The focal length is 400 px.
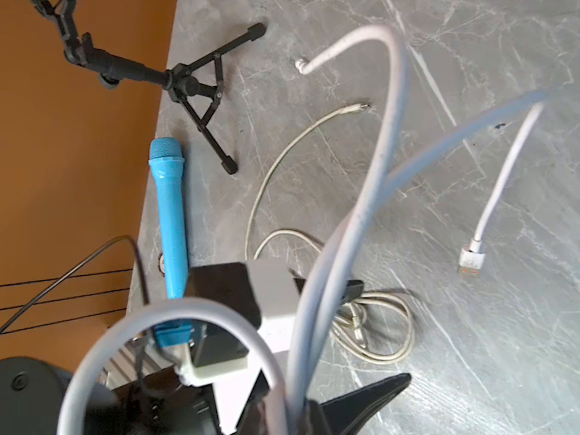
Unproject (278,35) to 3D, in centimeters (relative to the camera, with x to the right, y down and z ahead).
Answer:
(-1.5, -20.7, 47.5)

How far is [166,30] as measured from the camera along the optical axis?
0.640 meters

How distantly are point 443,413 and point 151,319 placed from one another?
1.030 ft

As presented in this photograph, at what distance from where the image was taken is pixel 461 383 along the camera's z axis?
35.0cm

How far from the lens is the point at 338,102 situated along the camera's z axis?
0.423m

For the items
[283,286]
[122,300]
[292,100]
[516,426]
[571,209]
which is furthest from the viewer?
[122,300]

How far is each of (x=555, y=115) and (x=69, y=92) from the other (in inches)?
23.76

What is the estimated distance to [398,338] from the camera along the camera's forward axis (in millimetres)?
385

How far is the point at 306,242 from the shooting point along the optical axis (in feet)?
1.479

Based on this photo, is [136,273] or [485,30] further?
[136,273]

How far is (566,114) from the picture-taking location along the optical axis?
298 mm

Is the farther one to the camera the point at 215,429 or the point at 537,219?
the point at 537,219

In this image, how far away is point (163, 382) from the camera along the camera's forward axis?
23.4 cm

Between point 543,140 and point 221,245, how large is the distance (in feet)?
1.248

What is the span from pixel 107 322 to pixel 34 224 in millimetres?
223

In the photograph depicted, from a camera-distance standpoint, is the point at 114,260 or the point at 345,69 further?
the point at 114,260

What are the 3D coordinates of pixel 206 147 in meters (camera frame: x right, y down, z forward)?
(-0.119, -0.094, 0.560)

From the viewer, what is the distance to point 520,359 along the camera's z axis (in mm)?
321

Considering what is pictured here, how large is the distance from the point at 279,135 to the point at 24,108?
1.201 ft

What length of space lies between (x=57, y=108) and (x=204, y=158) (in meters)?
0.230

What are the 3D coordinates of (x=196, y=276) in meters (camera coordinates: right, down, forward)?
(-0.040, 0.023, 0.173)

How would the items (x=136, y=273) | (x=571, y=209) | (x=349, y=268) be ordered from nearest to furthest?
(x=349, y=268) < (x=571, y=209) < (x=136, y=273)

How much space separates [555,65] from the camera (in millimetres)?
301
